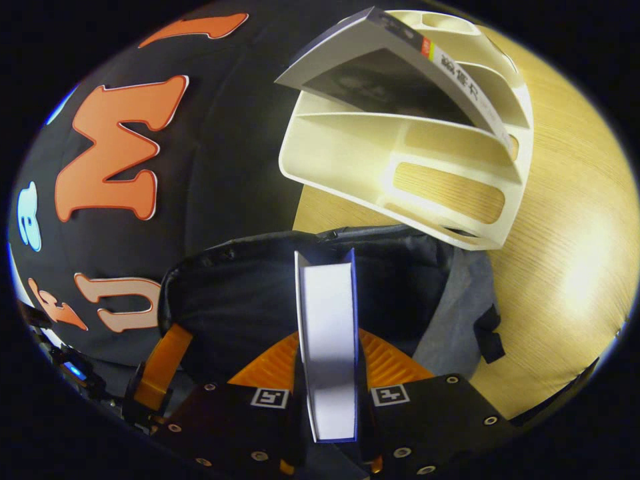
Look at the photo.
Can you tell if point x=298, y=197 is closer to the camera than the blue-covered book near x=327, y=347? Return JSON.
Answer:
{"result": false}
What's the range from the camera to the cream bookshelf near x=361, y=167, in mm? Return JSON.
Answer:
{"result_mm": 309}
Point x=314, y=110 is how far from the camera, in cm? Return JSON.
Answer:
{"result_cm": 23.2}
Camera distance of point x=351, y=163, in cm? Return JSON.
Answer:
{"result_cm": 30.0}
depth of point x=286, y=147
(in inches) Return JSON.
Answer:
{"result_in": 9.4}
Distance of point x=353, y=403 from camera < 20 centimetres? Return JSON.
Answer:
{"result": true}
